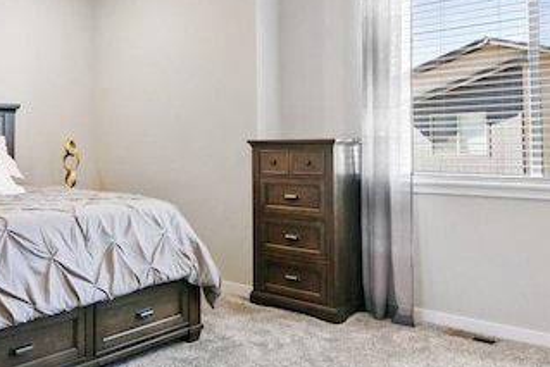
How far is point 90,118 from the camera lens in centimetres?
496

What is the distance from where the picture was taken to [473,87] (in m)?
3.54

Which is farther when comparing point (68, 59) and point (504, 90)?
point (68, 59)

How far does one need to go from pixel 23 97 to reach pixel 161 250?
257 centimetres

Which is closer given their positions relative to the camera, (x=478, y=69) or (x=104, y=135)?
(x=478, y=69)

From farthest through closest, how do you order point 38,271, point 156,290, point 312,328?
point 312,328
point 156,290
point 38,271

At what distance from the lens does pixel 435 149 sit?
3.67 m

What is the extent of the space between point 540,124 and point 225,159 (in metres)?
2.02

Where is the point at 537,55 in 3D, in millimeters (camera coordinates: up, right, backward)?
(724, 1439, -3366)

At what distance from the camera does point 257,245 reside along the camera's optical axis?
3803 mm

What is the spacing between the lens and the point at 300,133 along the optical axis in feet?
13.5

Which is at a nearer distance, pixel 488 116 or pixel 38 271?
pixel 38 271

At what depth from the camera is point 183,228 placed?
287 cm

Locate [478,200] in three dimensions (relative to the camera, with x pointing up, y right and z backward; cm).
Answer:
(-10, 118, -350)

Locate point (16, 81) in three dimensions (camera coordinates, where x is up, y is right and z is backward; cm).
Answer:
(89, -224, -430)

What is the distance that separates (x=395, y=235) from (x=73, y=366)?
2130 mm

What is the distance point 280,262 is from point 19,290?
1.99 m

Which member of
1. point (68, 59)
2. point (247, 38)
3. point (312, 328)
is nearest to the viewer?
point (312, 328)

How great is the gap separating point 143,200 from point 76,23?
2.80m

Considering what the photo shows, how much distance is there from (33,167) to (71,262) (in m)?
2.59

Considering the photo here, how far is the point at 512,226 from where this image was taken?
11.2 feet

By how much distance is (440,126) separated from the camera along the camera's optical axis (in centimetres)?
364

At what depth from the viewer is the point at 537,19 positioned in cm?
337
